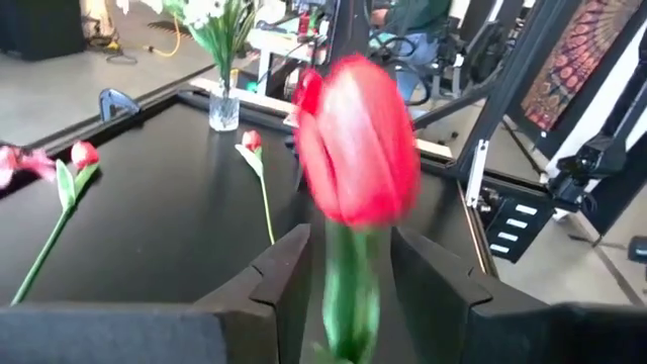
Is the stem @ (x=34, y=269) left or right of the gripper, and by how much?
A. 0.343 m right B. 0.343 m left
B. 0.343 m left
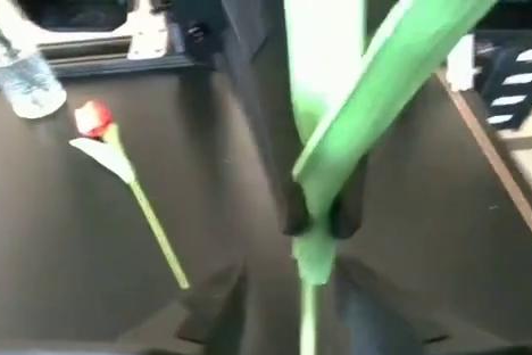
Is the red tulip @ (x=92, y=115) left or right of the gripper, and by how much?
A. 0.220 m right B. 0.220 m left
B. 0.220 m left
